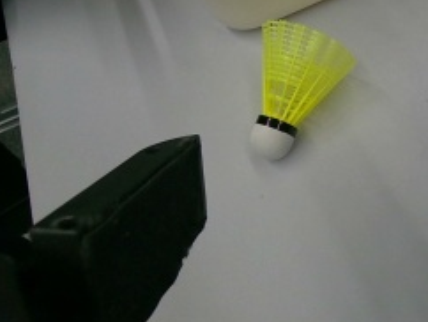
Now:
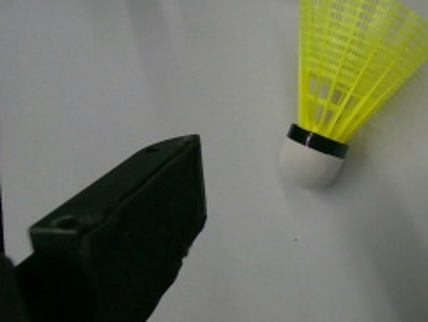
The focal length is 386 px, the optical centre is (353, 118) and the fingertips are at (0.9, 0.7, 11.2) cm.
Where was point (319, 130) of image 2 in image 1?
[277, 116]
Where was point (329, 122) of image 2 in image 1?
[284, 111]
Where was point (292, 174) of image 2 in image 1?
[258, 146]
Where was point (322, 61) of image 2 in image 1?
[278, 71]
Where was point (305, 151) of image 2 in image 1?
[267, 130]
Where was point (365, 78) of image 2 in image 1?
[305, 81]
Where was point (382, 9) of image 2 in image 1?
[314, 38]
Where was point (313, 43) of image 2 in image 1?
[272, 60]
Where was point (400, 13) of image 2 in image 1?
[325, 40]
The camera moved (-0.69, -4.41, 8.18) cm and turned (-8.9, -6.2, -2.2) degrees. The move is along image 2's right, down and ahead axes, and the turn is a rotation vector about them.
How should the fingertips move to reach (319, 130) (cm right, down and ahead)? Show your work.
Match in image 1: (277, 116)
Lens distortion: small
Corrected for the turn = (277, 116) rotated by (8.9, 6.2, 2.2) degrees = (320, 54)
Parallax in y = 54 - 130 = -76 px
Pixels from centre = 54 - 118 = -64 px
Depth = (focal length · move down - pixels from centre · move ahead) / parallax = (386 · (-4.41) - (-64) · 8.18) / (-76) = (-1702.26 - (-523.52)) / (-76) = -1178.74 / (-76) = 15.5 cm
Right of the camera = (x - centre x) · depth / focal length = (319 - 353) · 15.5 / 386 = -1.4 cm
Down from the camera = (y - centre y) · depth / focal length = (130 - 118) · 15.5 / 386 = 0.5 cm
Offset = (right, down, depth) - fingertips = (-1.4, 0.5, 15.5) - (0.9, 0.7, 11.2) = (-2.3, -0.2, 4.3) cm
Between the fingers? no
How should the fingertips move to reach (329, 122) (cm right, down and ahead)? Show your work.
Match in image 1: (284, 111)
Lens distortion: small
Corrected for the turn = (284, 111) rotated by (8.9, 6.2, 2.2) degrees = (327, 49)
Parallax in y = 49 - 122 = -73 px
Pixels from centre = 49 - 118 = -69 px
Depth = (focal length · move down - pixels from centre · move ahead) / parallax = (386 · (-4.41) - (-69) · 8.18) / (-73) = (-1702.26 - (-564.42)) / (-73) = -1137.84 / (-73) = 15.6 cm
Right of the camera = (x - centre x) · depth / focal length = (329 - 353) · 15.6 / 386 = -1.0 cm
Down from the camera = (y - centre y) · depth / focal length = (122 - 118) · 15.6 / 386 = 0.2 cm
Offset = (right, down, depth) - fingertips = (-1.0, 0.2, 15.6) - (0.9, 0.7, 11.2) = (-1.9, -0.5, 4.4) cm
Between the fingers? no
